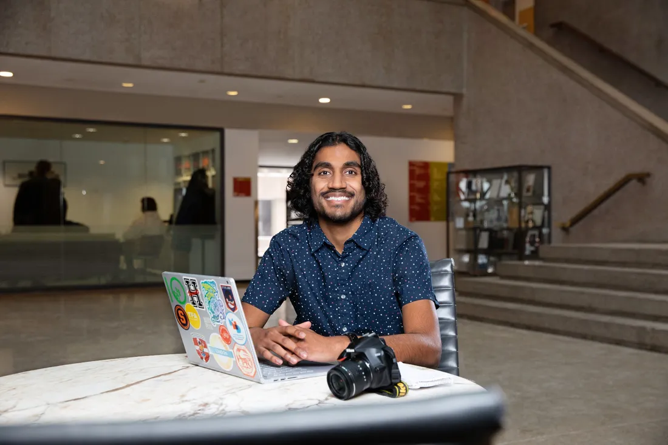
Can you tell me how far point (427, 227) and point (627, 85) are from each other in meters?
4.39

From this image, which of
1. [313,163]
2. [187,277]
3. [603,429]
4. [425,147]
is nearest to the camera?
[187,277]

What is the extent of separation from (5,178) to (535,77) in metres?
7.49

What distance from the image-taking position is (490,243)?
29.7ft

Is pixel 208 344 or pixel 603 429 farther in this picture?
pixel 603 429

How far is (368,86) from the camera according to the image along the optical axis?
9672mm

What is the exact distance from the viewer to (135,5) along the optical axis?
27.0 feet

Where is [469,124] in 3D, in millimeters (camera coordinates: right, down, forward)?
(2042, -1480, 10305)

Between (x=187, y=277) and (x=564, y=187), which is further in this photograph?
(x=564, y=187)

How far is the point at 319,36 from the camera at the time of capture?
30.5 feet

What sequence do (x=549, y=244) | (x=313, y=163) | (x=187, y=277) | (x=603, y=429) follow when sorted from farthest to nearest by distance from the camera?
(x=549, y=244)
(x=603, y=429)
(x=313, y=163)
(x=187, y=277)

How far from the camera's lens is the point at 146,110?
10.5 meters

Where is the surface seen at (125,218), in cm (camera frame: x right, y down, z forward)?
(-319, -6, 1048)

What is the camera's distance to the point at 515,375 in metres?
4.65

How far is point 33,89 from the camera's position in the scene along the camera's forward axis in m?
9.80

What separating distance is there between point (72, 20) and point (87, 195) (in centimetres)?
311

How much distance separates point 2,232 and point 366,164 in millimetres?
8732

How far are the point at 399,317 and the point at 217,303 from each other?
2.59 feet

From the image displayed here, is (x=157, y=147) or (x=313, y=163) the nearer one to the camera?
(x=313, y=163)

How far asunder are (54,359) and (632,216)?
21.1 ft

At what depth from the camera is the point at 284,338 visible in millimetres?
1690

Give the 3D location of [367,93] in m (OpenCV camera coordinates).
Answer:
(0.51, -1.95, 10.40)

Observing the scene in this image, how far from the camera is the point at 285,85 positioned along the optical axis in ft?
32.2
